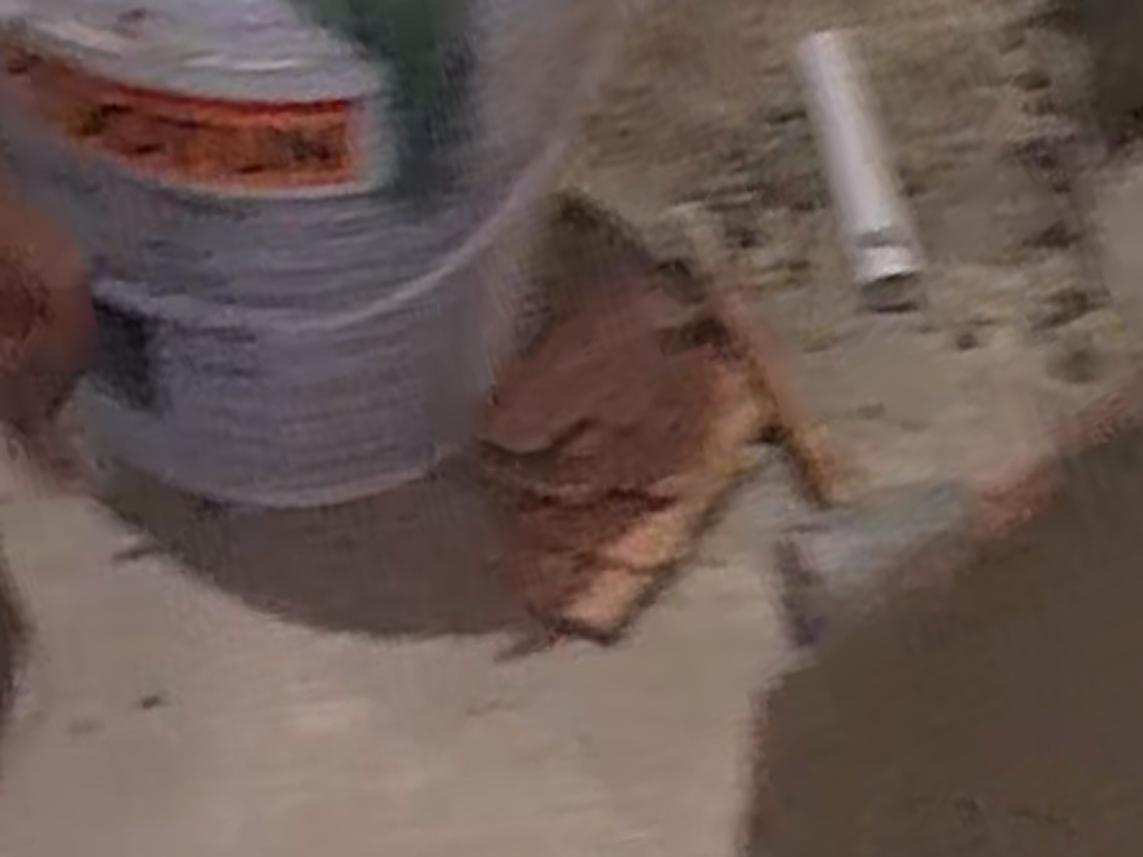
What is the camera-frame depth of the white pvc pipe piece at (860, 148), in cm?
98.2
